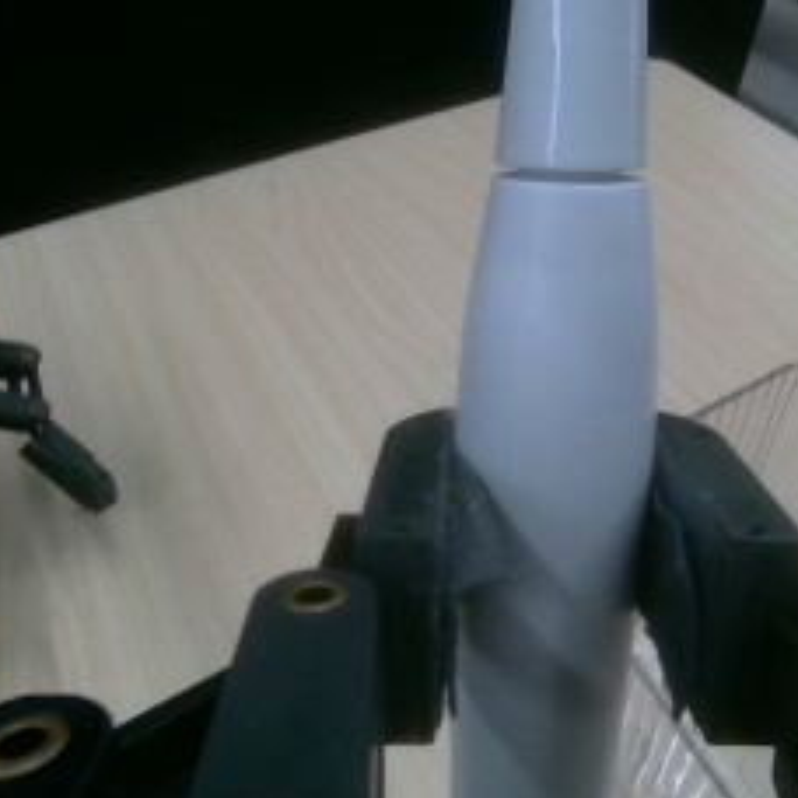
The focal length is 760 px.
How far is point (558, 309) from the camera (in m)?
0.08
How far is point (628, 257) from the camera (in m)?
0.08
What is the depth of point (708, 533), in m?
0.08
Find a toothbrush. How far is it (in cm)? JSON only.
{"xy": [558, 404], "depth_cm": 8.5}
